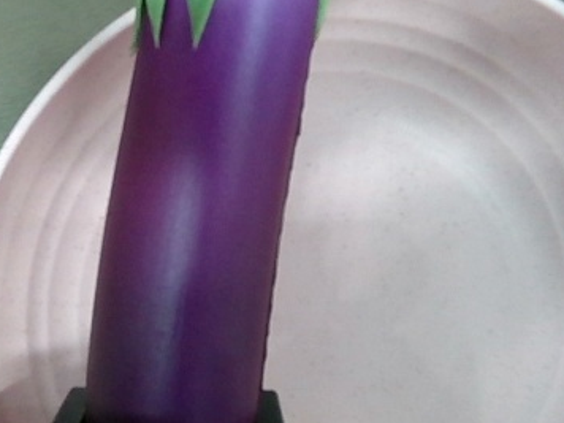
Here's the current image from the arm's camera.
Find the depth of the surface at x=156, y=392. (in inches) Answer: 4.5in
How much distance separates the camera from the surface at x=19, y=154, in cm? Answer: 14.1cm
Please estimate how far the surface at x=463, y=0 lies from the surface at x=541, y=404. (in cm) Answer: 11.7cm
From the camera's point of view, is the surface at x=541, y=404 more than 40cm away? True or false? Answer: False
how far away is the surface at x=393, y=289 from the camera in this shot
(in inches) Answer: 7.2in
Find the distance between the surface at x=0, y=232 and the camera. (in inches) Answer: 5.7in
